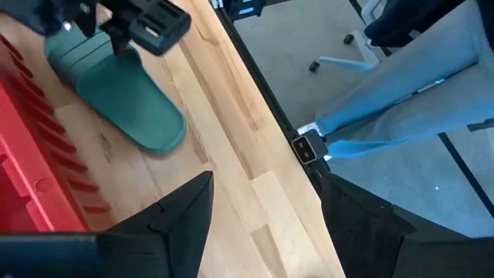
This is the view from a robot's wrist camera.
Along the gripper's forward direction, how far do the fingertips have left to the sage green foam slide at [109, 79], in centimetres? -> 27.0
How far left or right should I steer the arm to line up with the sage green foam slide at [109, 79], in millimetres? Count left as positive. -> 213
